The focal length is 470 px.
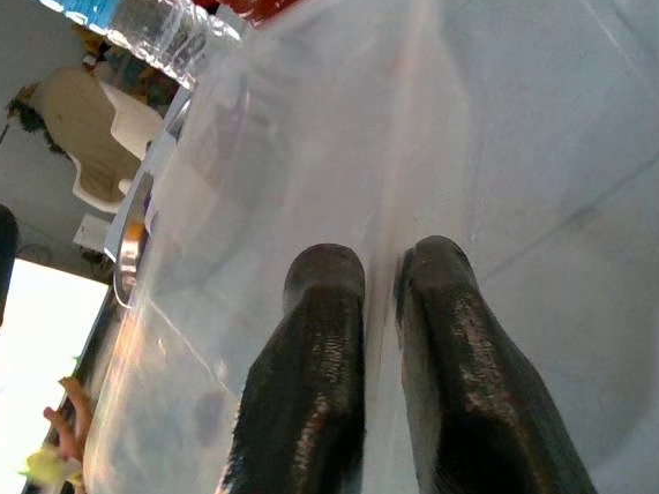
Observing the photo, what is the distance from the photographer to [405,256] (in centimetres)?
9.9

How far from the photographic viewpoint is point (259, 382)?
2.49 inches

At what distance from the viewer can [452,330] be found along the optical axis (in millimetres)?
65

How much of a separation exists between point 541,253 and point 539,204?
0.045ft

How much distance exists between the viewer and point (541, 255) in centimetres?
12.4

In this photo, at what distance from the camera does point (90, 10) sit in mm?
329

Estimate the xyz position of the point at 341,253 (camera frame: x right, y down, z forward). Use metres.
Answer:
(0.002, 0.001, 0.093)

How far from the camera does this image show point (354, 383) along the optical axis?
0.200ft

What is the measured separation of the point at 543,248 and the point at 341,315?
0.079 metres

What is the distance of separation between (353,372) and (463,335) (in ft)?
0.052

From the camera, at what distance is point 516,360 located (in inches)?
2.52

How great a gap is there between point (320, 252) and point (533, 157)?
7.9cm

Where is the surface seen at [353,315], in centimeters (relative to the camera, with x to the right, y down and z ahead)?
(0.4, 1.0, 7.1)

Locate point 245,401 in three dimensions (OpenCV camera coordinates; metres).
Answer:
(-0.011, 0.020, 0.063)

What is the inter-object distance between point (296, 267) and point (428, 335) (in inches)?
1.32

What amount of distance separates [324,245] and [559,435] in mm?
54

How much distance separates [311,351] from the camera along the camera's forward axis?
63 mm

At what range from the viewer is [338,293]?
76 mm
